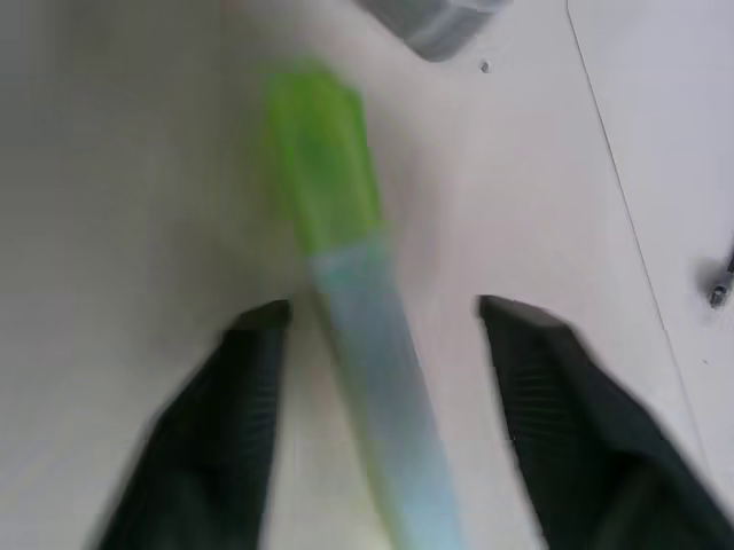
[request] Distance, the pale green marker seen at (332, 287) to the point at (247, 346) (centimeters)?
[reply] About 2.6 cm, straight-line.
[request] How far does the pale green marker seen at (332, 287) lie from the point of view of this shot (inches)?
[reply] 3.7 in, roughly.
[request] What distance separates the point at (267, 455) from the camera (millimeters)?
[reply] It's roughly 76 mm from the lens.
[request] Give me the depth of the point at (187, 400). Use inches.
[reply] Approximately 2.7 in.
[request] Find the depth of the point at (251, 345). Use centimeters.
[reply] Close to 7.4 cm.
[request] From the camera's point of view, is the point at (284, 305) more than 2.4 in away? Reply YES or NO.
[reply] YES
